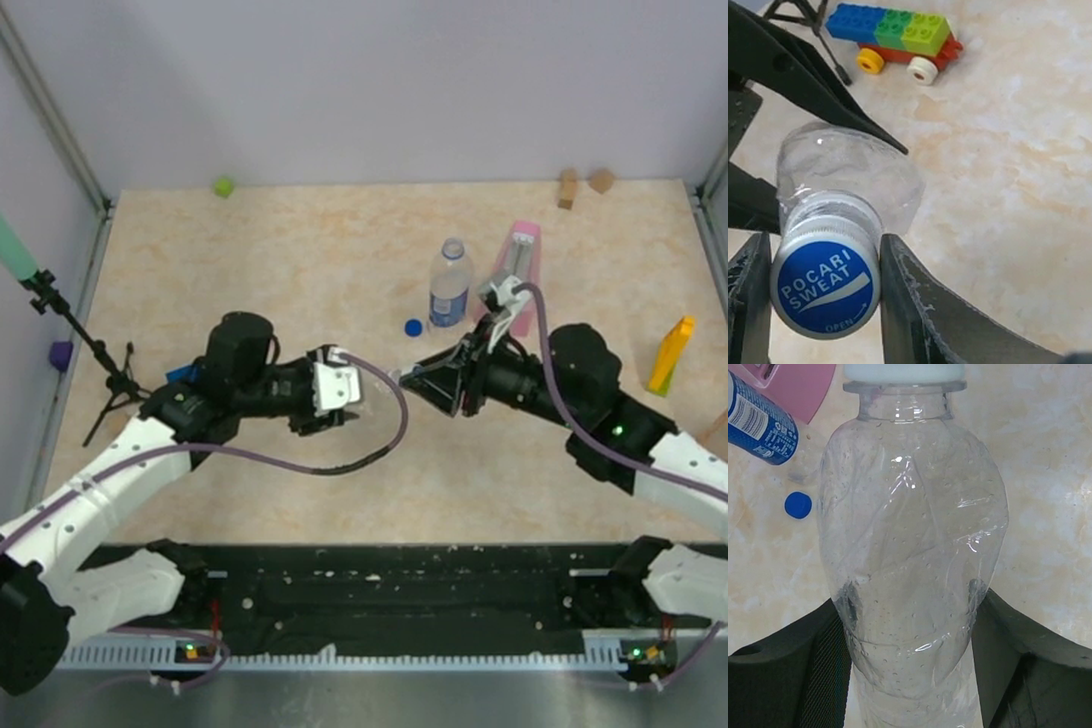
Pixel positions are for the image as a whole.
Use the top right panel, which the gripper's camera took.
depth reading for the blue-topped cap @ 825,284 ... 5.2 inches
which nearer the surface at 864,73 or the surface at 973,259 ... the surface at 973,259
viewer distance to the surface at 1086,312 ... 14.3 inches
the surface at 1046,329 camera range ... 14.4 inches
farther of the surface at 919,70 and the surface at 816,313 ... the surface at 919,70
